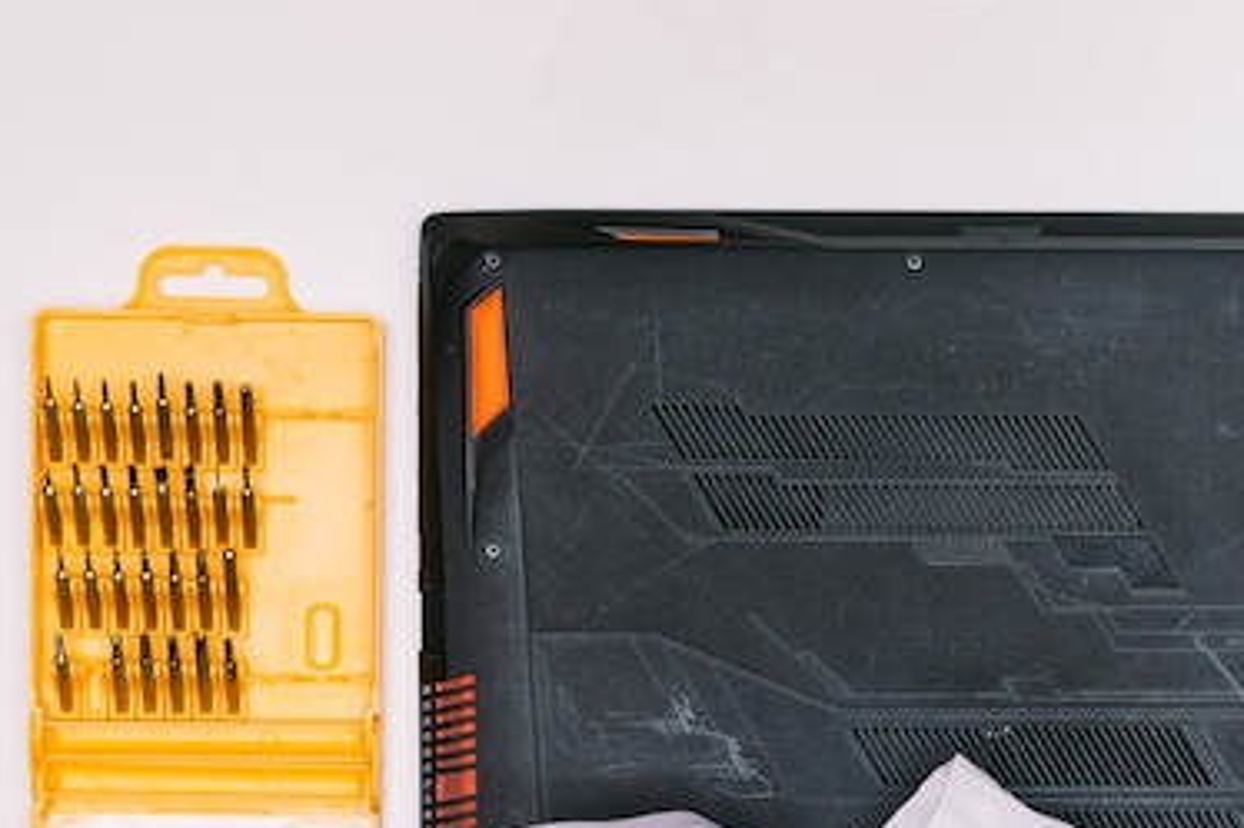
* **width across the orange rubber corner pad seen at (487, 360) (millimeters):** 11
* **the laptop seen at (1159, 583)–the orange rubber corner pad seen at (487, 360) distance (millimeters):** 206
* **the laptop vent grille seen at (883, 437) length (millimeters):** 128
